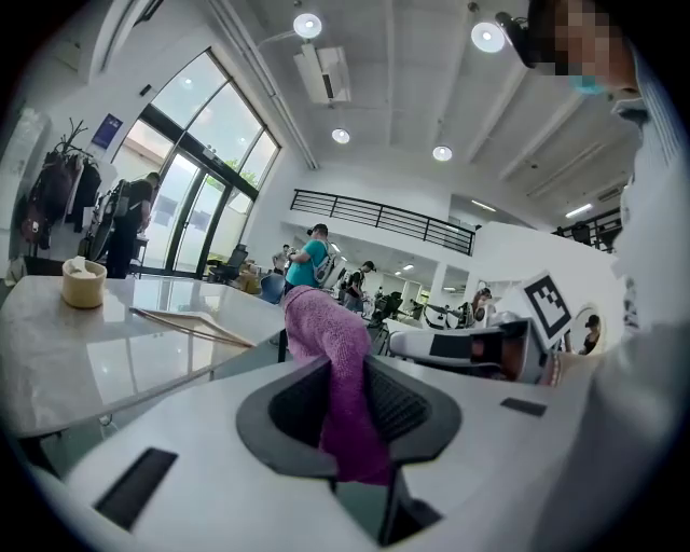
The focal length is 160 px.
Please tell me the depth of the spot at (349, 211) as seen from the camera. 17.1 ft
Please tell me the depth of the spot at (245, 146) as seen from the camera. 10.7 ft
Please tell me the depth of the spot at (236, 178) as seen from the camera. 11.1 ft
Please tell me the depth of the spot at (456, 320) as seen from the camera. 11.8 ft
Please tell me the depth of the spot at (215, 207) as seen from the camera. 10.4 ft
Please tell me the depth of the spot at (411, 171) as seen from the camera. 16.4 ft
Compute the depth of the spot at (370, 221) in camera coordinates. 16.7 ft
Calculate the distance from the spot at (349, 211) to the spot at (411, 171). 8.9 ft
